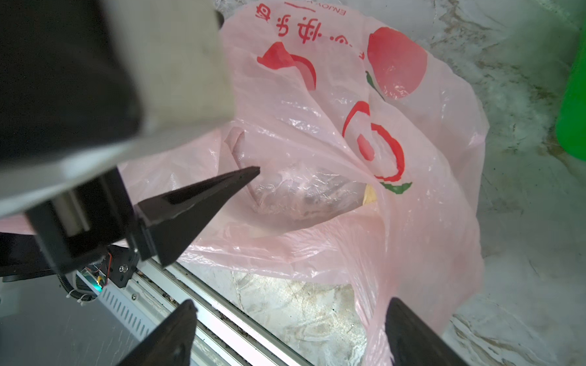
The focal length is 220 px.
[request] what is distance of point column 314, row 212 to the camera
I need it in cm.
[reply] It's about 30.3cm away.
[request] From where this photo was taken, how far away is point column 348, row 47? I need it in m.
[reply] About 0.168m from the camera.
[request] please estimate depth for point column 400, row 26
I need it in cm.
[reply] 31.2cm or so.
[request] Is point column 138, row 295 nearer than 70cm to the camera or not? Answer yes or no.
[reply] Yes
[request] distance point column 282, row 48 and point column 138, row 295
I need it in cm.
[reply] Just about 43.4cm.
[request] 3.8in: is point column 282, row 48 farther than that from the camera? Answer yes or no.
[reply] Yes
